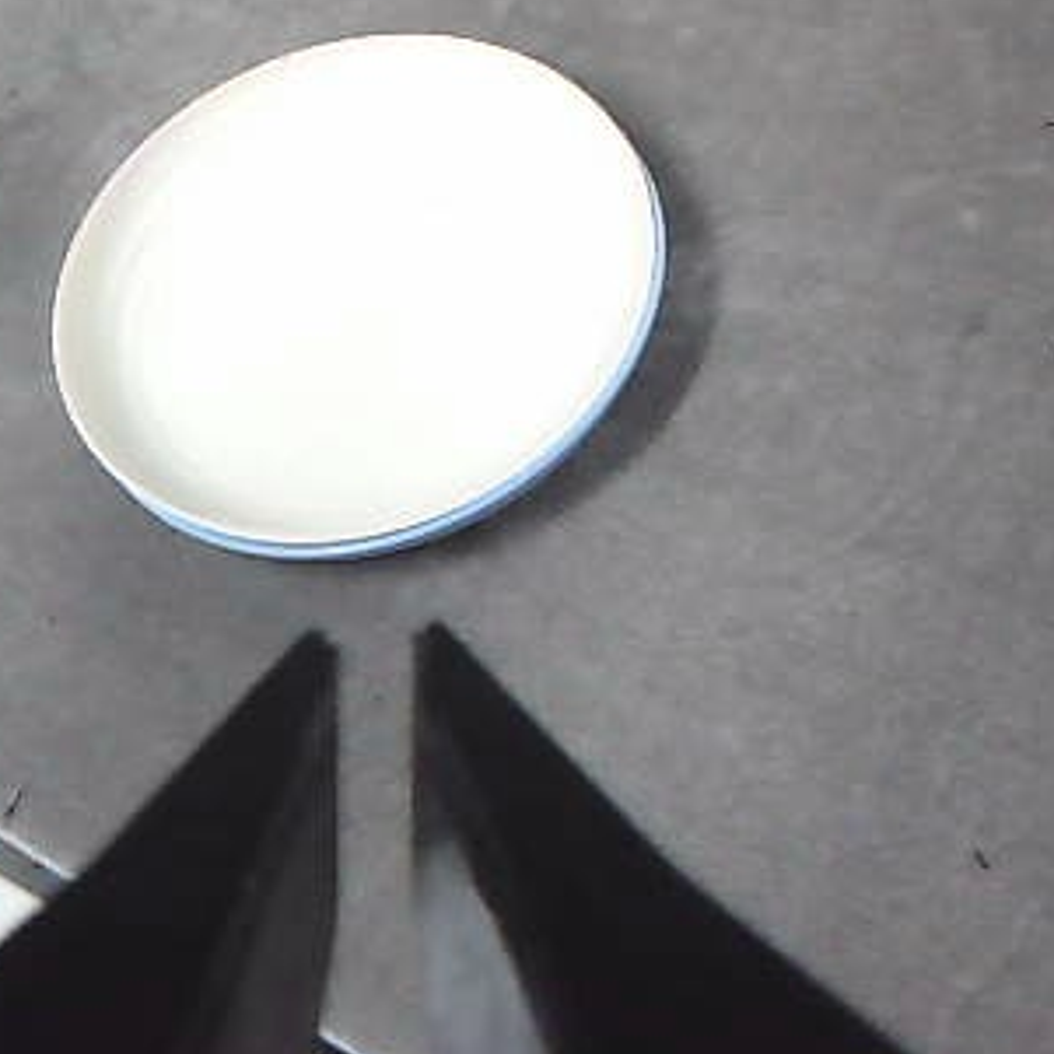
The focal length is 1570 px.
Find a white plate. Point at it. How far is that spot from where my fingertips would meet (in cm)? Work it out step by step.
Where the fingertips would meet: at (380, 681), depth ≈ 12.3 cm
White plate: at (358, 292), depth ≈ 53.5 cm
Ahead = object depth - fingertip depth = 53.5 - 12.3 = 41.2 cm
Right of the fingertips ≈ -0.4 cm
Down from the fingertips ≈ -3.3 cm
Total distance = sqrt(ahead^2 + right^2 + down^2) = sqrt(41.2^2 + (-0.4)^2 + (-3.3)^2) = 41.3 cm
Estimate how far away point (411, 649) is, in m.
0.46
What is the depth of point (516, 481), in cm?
45.9
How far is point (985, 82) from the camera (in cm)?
51.2
